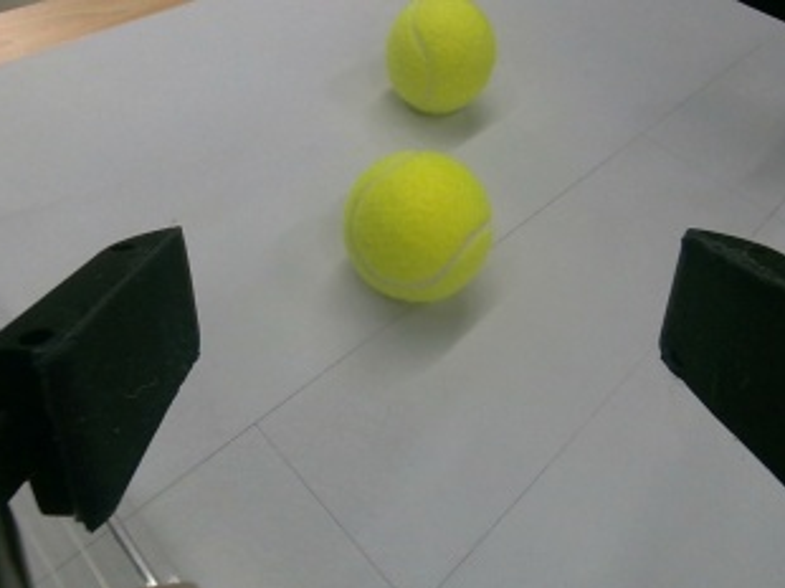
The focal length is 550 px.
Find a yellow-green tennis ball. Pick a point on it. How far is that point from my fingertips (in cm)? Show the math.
Where the fingertips would meet: at (419, 280), depth ≈ 10.8 cm
Yellow-green tennis ball: at (441, 41), depth ≈ 30.3 cm
Forward = object depth - fingertip depth = 30.3 - 10.8 = 19.5 cm
Right of the fingertips ≈ 2.1 cm
Down from the fingertips ≈ -14.0 cm
Straight-line distance = √(forward² + right² + down²) = √(19.5² + 2.1² + (-14.0)²) = 24.1 cm
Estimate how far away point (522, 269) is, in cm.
28.3
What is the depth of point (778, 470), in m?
0.074
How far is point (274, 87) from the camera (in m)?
0.350
